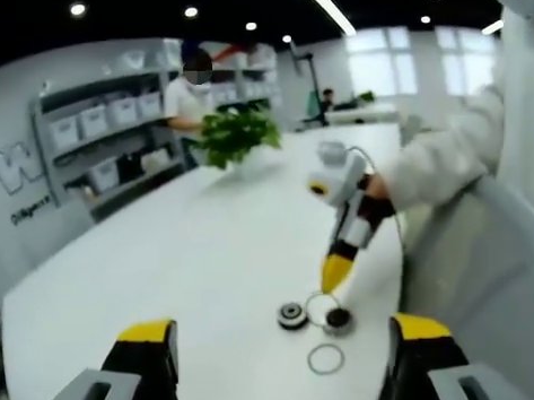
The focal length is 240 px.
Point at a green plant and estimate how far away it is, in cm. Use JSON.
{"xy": [229, 135], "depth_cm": 85.6}
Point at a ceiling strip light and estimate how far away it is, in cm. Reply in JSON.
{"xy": [327, 6], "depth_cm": 273.4}
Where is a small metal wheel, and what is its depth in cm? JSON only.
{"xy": [292, 319], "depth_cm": 29.7}
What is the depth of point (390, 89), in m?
4.12
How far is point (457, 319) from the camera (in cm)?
18.3
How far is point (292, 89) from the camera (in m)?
4.98
